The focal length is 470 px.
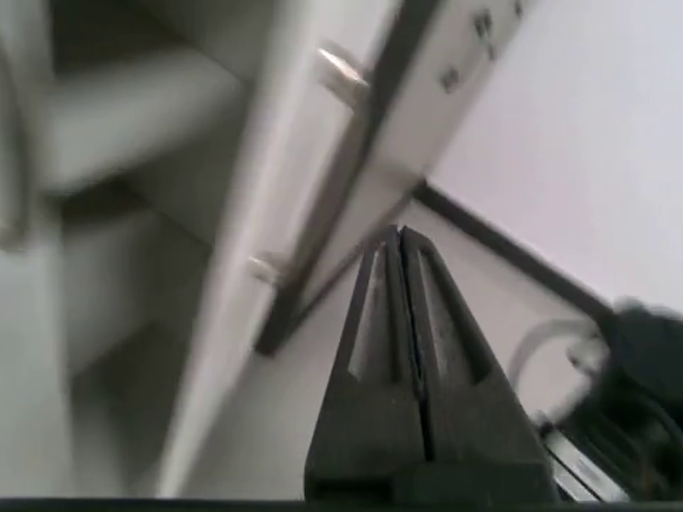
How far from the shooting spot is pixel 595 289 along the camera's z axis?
3.815ft

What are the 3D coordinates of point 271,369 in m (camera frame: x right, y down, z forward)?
(-0.125, 0.199, 0.818)

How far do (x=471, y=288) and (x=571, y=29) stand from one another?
1.990 feet

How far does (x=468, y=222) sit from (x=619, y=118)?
16.81 inches

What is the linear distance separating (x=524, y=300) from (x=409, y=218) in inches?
14.58

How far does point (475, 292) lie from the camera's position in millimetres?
1136

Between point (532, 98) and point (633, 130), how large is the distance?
22.3cm

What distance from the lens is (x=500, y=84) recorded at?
1.049 metres

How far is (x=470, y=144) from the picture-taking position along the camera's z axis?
1148 millimetres

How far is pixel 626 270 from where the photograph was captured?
3.621ft

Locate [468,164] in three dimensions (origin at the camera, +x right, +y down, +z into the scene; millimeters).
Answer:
(324, -235, 1173)

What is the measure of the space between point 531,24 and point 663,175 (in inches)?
17.14

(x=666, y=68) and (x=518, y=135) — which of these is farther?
(x=518, y=135)

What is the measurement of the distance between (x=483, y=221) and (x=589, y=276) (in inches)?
11.99

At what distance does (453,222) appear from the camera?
126.0 cm

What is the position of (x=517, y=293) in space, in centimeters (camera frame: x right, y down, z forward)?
(45.7, 9.8, 119.0)

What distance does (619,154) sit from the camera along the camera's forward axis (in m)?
0.996

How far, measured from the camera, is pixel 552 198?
1111 mm

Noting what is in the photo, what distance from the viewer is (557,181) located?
3.565ft
